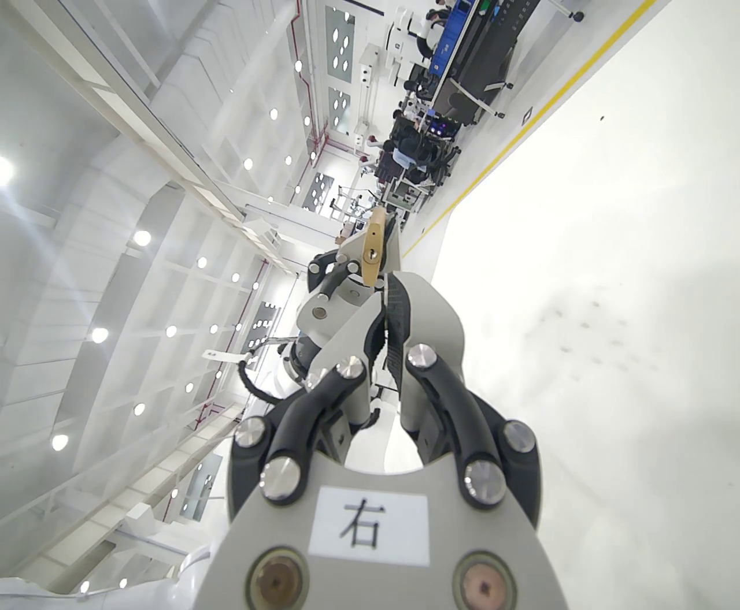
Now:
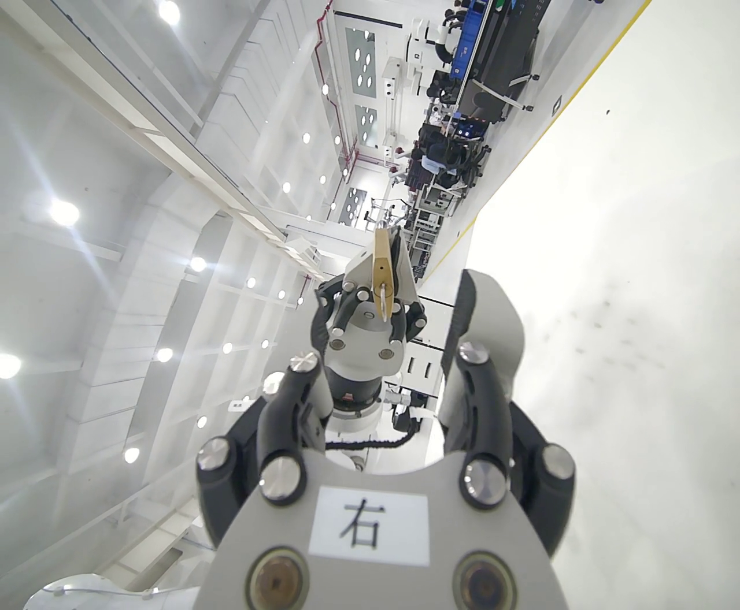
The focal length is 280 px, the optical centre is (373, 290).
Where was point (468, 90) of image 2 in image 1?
[445, 89]
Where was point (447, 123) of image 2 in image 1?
[421, 119]
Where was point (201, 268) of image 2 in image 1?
[145, 242]
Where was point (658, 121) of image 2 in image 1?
[651, 132]
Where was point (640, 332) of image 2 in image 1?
[631, 334]
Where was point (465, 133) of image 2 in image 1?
[437, 131]
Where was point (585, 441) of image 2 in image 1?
[571, 439]
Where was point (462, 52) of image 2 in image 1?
[443, 49]
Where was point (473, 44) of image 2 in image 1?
[454, 43]
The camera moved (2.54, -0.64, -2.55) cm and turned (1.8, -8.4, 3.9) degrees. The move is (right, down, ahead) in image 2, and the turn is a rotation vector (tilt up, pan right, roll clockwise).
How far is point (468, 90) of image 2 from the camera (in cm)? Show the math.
In image 1: (445, 89)
Lens distortion: small
Corrected for the turn = (445, 89) rotated by (-1.8, 8.4, -3.9) degrees = (474, 87)
Shift in x = 474 - 468 = 6 px, too small to triangulate
Depth by eye: about 397.0 cm
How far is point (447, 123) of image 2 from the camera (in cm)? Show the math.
In image 1: (421, 119)
Lens distortion: small
Corrected for the turn = (421, 119) rotated by (-1.8, 8.4, -3.9) degrees = (451, 121)
Shift in x = 451 - 447 = 4 px, too small to triangulate
Depth by eye: about 553.1 cm
